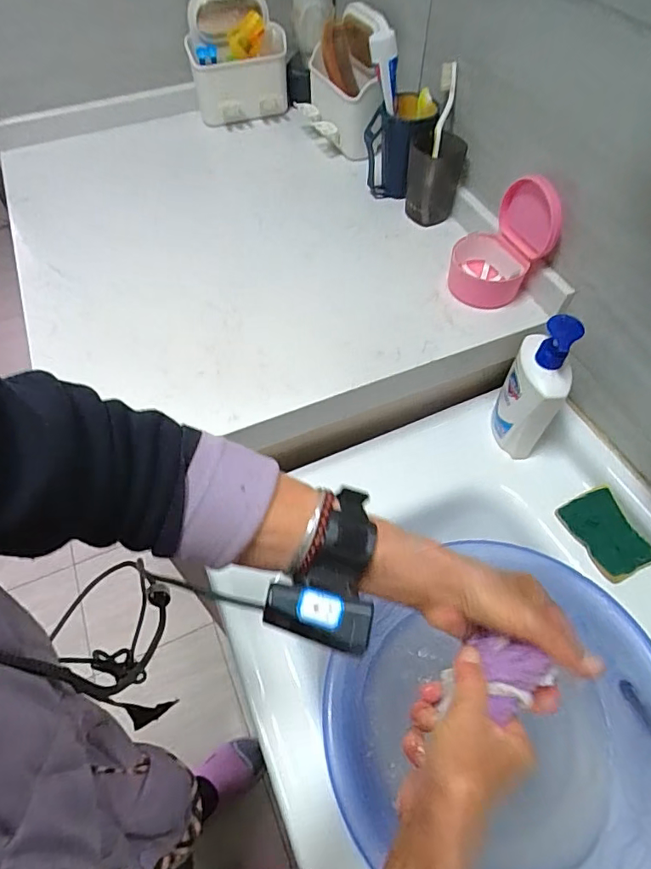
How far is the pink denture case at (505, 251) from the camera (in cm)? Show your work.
Opposite edges: (558, 192), (455, 299)
Physical span ≈ 17.3 cm
Span in the image = √((558 - 455)² + (299 - 192)²) = 149 px
Focal length ≈ 510 px
Depth = focal length · physical span / span in the image = 510 · 17.3 / 149 = 59.2 cm
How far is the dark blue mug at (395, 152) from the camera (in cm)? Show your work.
Opposite edges: (420, 92), (377, 199)
Physical span ≈ 16.2 cm
Span in the image = √((420 - 377)² + (199 - 92)²) = 115 px
Depth = focal length · physical span / span in the image = 510 · 16.2 / 115 = 71.8 cm
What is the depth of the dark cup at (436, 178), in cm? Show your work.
Opposite edges: (444, 130), (431, 226)
Physical span ≈ 13.1 cm
Span in the image = √((444 - 431)² + (226 - 130)²) = 97 px
Depth = focal length · physical span / span in the image = 510 · 13.1 / 97 = 68.9 cm
